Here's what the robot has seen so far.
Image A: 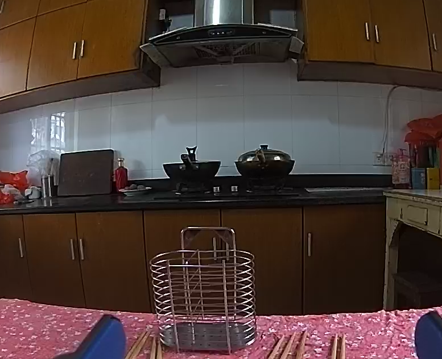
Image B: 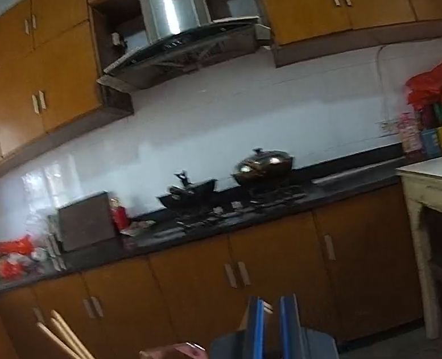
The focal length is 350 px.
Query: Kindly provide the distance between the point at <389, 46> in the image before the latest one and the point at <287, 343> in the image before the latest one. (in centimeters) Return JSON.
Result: {"value_cm": 179}
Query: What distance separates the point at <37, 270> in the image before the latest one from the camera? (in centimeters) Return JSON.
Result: {"value_cm": 172}
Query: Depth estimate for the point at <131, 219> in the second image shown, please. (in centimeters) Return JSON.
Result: {"value_cm": 210}
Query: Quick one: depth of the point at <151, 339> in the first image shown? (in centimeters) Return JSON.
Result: {"value_cm": 49}
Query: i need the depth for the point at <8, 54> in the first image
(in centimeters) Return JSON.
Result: {"value_cm": 197}
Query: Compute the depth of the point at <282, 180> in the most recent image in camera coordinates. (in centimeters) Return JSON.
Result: {"value_cm": 166}
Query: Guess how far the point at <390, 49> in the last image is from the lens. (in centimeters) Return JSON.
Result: {"value_cm": 182}
